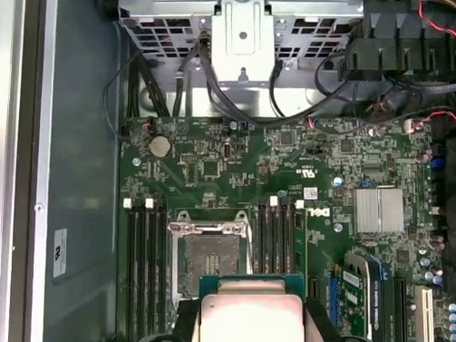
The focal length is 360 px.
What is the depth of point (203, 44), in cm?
30.0
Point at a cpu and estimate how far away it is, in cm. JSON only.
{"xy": [251, 330], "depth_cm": 14.6}
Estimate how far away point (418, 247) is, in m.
0.341
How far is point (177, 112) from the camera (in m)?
0.368
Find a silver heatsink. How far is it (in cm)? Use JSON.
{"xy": [378, 211], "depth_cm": 33.5}
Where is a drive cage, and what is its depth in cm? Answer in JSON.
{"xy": [242, 3], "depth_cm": 27.8}
